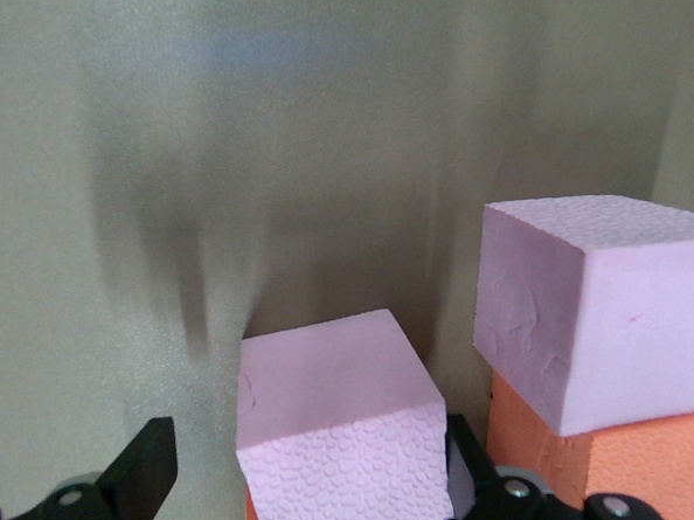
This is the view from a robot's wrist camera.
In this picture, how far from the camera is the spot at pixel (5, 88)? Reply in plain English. Around 13.4 centimetres.
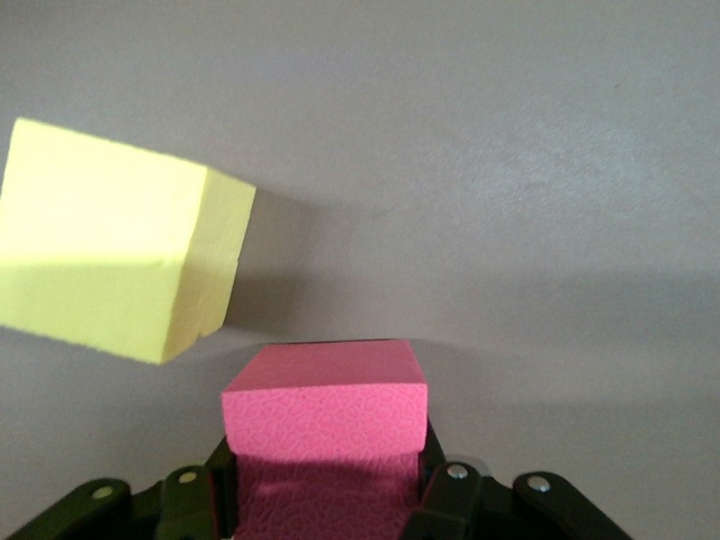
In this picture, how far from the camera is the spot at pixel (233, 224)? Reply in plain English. Around 16.8 centimetres.
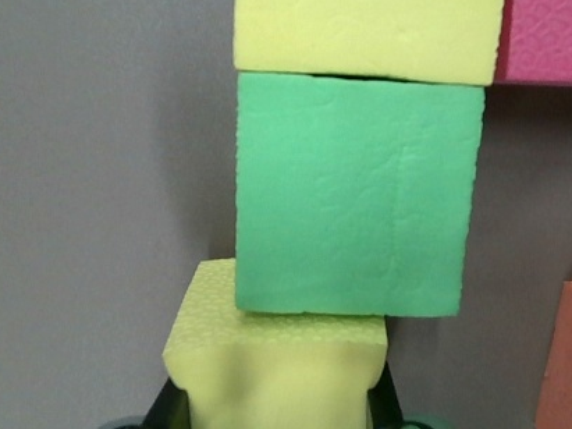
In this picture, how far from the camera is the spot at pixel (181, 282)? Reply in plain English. Around 20.5 centimetres.
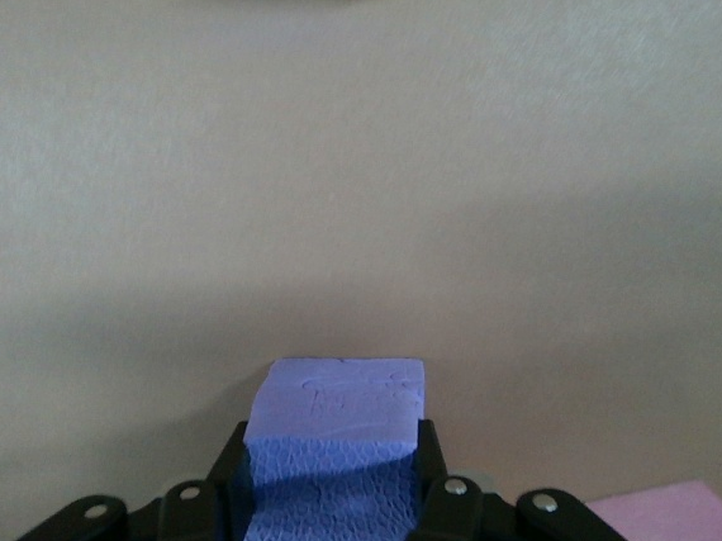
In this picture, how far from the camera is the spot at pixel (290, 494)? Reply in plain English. Around 13.8 centimetres.
